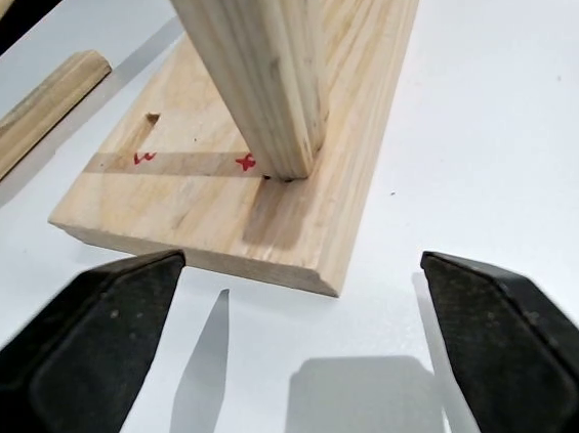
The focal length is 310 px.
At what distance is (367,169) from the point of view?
0.129 m

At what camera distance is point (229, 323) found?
0.118m

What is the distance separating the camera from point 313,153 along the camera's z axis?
0.362 feet

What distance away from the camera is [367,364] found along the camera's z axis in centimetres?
9.5

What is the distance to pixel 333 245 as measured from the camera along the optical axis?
10.2 cm

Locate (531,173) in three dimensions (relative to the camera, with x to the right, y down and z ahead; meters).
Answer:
(0.088, -0.016, 0.112)

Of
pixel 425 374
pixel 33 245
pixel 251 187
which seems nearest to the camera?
pixel 425 374

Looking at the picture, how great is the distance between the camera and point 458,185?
0.120m

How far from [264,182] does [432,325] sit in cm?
7.6

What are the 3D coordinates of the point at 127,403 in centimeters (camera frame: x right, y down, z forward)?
(-3.7, 4.3, 6.9)

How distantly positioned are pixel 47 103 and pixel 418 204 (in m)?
0.290

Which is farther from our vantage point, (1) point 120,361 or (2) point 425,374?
(2) point 425,374

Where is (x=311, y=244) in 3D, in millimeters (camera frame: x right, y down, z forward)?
(7, 9, 97)

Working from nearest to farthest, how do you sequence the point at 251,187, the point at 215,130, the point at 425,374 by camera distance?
1. the point at 425,374
2. the point at 251,187
3. the point at 215,130

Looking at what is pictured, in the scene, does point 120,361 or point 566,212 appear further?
point 566,212

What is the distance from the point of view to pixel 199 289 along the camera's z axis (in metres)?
0.132

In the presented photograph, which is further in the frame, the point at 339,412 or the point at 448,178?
the point at 448,178

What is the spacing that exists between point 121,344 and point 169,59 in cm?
18.3

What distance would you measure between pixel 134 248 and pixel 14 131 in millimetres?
191

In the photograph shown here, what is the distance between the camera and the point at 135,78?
10.75 inches

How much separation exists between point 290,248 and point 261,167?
0.033m

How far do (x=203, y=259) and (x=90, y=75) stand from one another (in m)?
0.245

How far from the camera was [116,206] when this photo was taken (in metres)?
0.140
